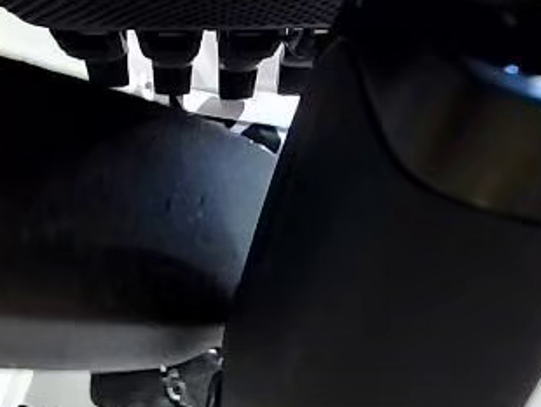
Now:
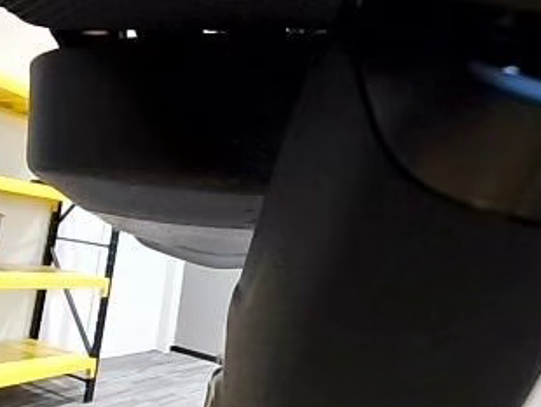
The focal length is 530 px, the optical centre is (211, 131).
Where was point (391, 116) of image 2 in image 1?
on the gripper
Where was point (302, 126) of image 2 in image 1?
on the gripper
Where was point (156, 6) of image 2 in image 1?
on the gripper
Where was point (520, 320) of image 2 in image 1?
on the gripper
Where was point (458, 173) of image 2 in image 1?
on the gripper
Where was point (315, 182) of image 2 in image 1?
on the gripper
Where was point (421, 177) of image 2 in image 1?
on the gripper
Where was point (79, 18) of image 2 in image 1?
on the gripper
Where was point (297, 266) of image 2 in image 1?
on the gripper
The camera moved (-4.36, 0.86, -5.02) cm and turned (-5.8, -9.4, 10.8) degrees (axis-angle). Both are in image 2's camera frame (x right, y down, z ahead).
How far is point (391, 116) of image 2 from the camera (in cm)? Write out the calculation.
Match in image 1: it moves with the camera, so can't triangulate
Depth by eye ≈ 6.5 cm
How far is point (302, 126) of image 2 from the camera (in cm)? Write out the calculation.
Match in image 1: it moves with the camera, so can't triangulate
Depth by eye ≈ 7.5 cm
